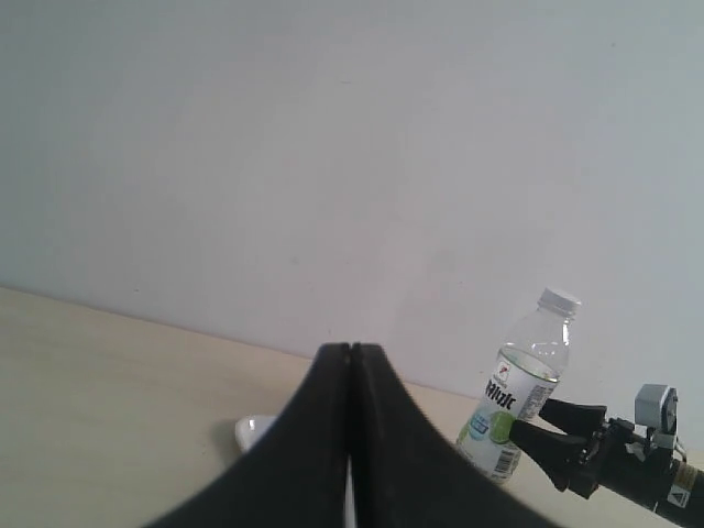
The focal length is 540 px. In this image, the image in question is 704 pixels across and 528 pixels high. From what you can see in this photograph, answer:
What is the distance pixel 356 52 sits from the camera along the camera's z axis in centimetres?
63.0

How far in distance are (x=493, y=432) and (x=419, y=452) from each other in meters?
0.533

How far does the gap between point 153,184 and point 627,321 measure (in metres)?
0.711

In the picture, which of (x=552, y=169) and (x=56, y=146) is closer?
(x=56, y=146)

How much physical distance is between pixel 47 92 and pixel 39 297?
0.235 m

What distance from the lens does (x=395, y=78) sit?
0.649m

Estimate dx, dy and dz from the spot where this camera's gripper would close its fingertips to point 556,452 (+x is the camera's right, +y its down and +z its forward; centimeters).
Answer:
(19.3, 16.9, 39.6)

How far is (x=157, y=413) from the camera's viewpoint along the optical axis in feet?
1.691

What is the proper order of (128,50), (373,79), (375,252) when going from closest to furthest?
(128,50), (373,79), (375,252)

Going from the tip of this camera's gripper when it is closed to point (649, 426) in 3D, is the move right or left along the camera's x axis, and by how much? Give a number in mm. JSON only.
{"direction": "right", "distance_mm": 274}

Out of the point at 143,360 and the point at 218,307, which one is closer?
the point at 143,360

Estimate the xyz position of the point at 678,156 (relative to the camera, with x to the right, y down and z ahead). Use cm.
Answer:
(45.7, -11.6, 76.2)

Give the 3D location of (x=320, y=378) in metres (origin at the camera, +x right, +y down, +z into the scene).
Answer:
(-0.005, 0.025, 0.097)

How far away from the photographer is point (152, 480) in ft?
1.421

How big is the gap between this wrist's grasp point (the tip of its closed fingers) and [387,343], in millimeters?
656

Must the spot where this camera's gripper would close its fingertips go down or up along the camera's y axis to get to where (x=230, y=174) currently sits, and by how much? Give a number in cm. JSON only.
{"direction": "up", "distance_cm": 11.0}

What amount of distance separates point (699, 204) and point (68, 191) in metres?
0.843

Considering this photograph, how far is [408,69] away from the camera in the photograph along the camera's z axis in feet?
2.127

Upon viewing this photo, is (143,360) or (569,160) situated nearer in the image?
(143,360)

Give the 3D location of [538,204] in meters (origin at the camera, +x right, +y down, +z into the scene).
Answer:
(0.257, -0.049, 0.741)

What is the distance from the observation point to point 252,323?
2.333 ft

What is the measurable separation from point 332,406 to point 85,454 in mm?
426

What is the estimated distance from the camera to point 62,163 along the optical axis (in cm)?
60.6

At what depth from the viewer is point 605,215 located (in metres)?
0.768

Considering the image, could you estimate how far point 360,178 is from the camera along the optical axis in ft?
2.228

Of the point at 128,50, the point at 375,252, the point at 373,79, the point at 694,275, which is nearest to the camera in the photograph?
the point at 128,50

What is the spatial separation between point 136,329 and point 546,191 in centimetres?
55.5
